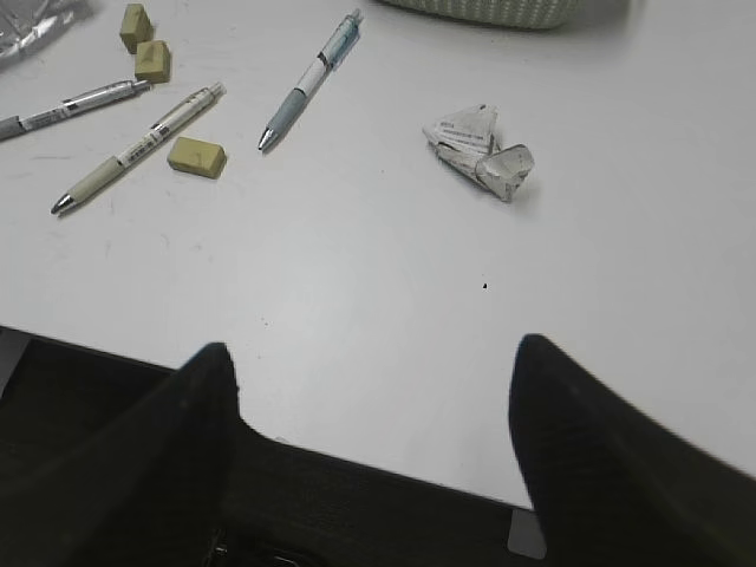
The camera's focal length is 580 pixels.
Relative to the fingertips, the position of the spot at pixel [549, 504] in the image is lower.
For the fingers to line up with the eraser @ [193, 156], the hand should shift 117 mm left.
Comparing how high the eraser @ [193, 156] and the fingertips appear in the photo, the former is higher.
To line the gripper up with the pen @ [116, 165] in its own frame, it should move 168 mm left and 31 mm down.
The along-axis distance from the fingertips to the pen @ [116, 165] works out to 289 mm.
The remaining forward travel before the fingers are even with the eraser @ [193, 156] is 288 mm.
